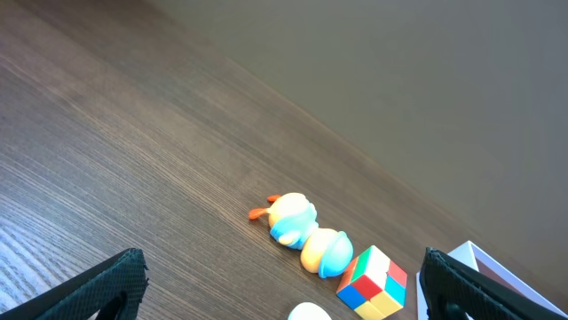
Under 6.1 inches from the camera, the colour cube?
No.
